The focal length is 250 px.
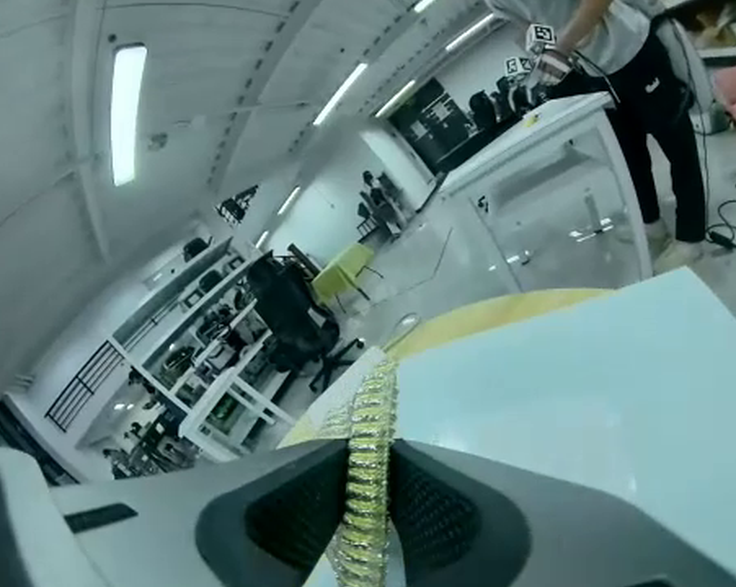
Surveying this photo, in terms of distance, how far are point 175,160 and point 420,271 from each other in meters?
3.500

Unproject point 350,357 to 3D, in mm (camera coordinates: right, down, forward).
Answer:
(-176, 624, 2359)

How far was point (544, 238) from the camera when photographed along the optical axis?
1700 mm

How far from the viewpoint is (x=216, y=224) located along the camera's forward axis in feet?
12.426

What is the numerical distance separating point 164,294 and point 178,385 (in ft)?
3.964

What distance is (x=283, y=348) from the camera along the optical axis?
1948 millimetres

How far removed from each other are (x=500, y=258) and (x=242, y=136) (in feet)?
12.571

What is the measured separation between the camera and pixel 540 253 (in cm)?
159.6

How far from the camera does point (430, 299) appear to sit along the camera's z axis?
91.64 inches

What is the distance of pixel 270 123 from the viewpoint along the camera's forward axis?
3694 millimetres

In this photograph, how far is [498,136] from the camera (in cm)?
106.5

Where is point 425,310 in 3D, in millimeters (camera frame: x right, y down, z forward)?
(514, 150, 2208)

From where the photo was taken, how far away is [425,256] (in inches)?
133.03

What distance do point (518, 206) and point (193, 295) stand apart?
137.32 inches

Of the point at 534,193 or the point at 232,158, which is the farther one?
the point at 232,158

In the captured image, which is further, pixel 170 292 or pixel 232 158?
pixel 232 158

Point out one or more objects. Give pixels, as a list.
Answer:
- flat board (619, 410)
- cloth (366, 481)

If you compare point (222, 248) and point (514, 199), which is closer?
point (514, 199)
